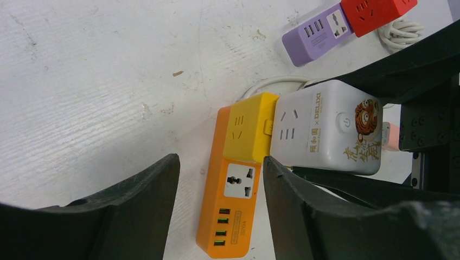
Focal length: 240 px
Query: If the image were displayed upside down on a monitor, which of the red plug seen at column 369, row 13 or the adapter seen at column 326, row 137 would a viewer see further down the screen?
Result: the red plug
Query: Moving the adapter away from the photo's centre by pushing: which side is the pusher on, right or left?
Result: left
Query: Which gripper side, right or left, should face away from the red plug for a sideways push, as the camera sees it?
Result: left
